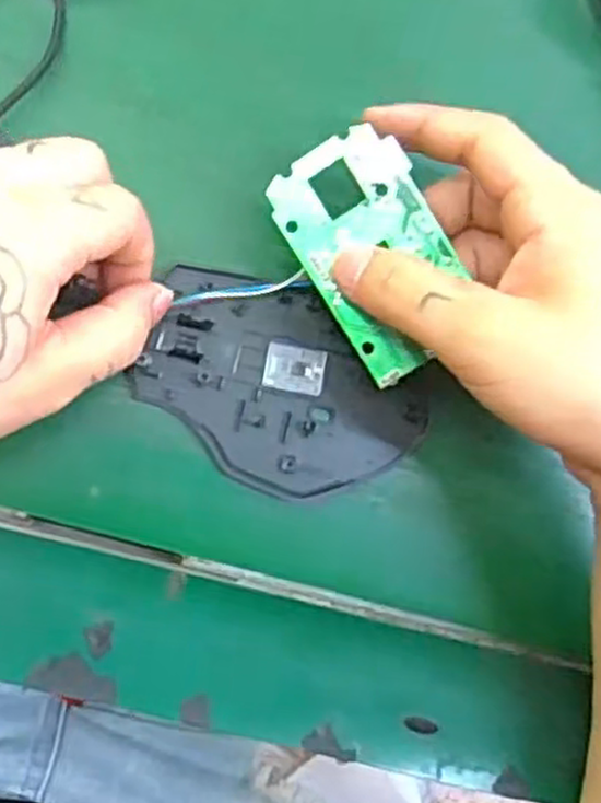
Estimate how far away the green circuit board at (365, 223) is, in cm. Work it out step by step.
Edge pixels: (303, 154), (430, 358)
Actual size ~ 7.9 cm
Size in pixels = sqrt((430 - 303)**2 + (358 - 154)**2) = 240 px
Focal length ~ 860 px
Depth = focal length * actual size / size in pixels = 860 * 7.9 / 240 = 28.3 cm
